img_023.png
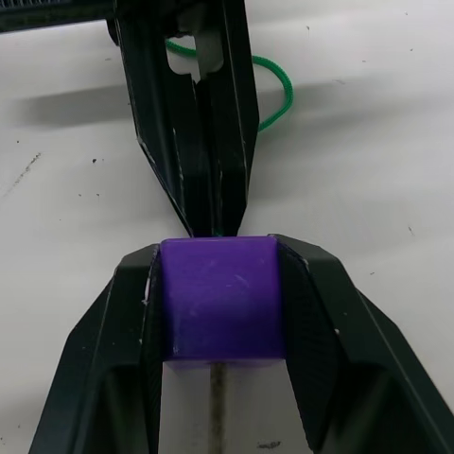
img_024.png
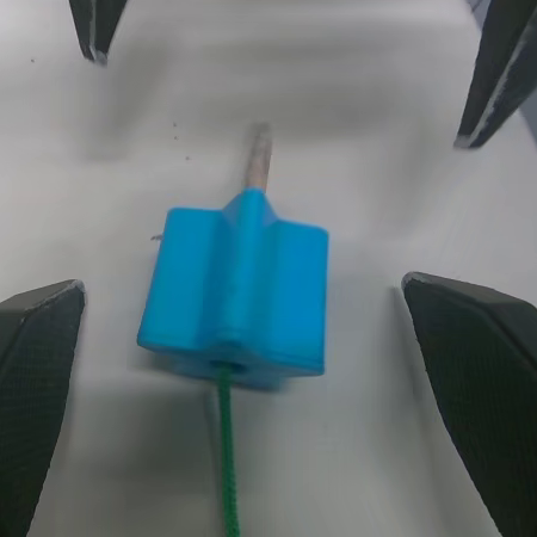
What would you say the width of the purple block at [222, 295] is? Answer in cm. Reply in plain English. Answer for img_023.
For the purple block at [222, 295], the width is 2.6 centimetres.

